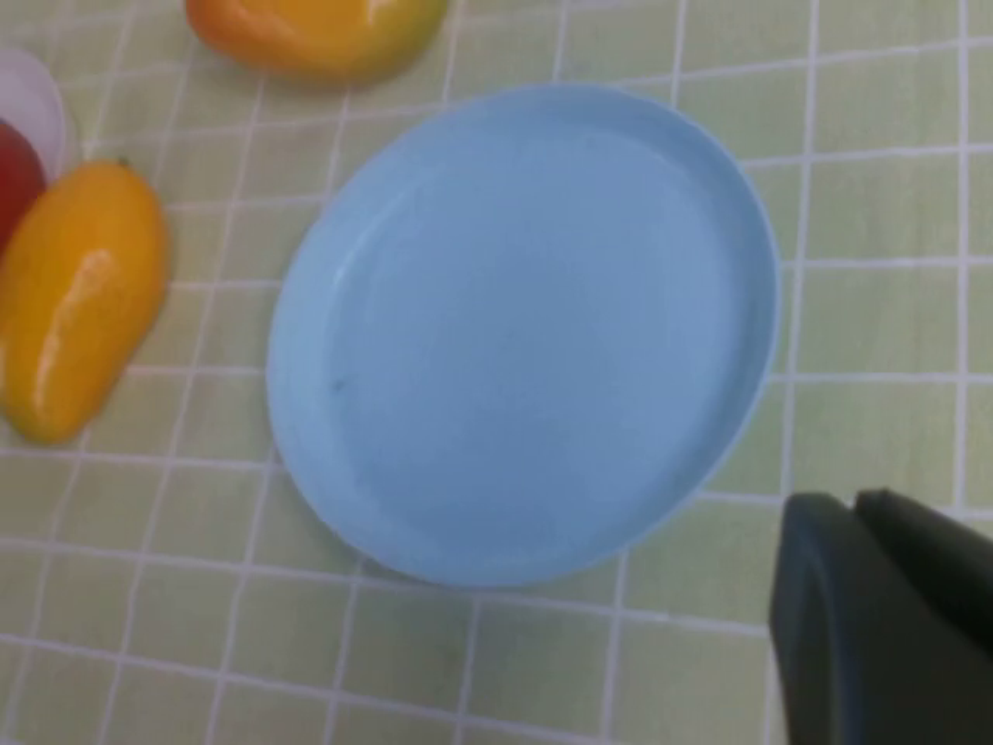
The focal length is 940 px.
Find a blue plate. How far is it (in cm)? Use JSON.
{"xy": [522, 342], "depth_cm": 34.9}
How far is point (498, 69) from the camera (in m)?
0.40
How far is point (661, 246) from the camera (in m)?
0.34
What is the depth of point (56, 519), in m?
0.40
